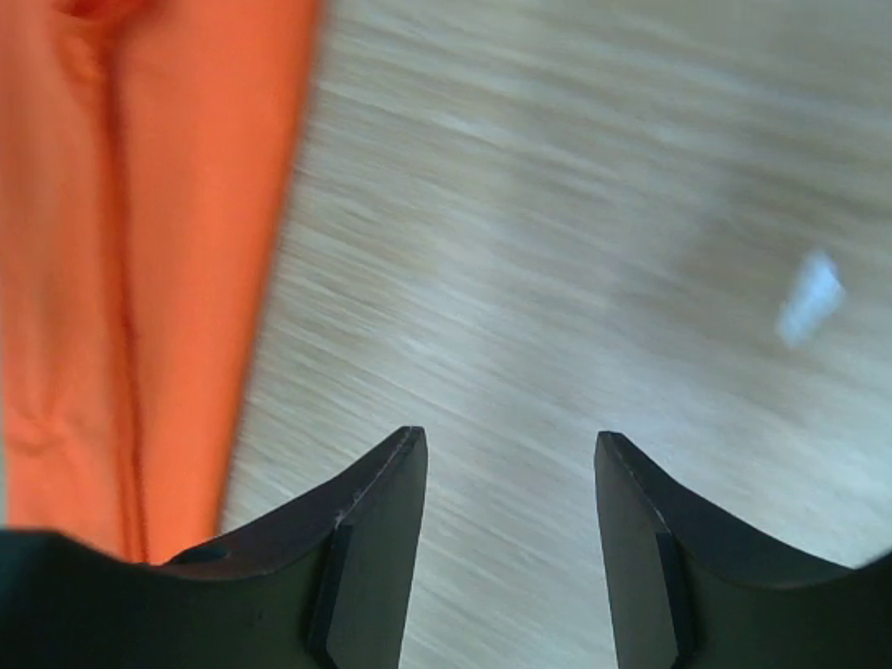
Work out how far the orange cloth at <150, 87> is from the camera's viewpoint. Answer in a sentence. -> The estimated depth of the orange cloth at <150, 87> from the camera is 29.5 cm.
To get my fingers lined up with the orange cloth at <150, 87>, which way and how far do I move sideways? Answer in a sentence. -> The left/right displacement of the orange cloth at <150, 87> relative to the tool tip is 17.0 cm to the left.
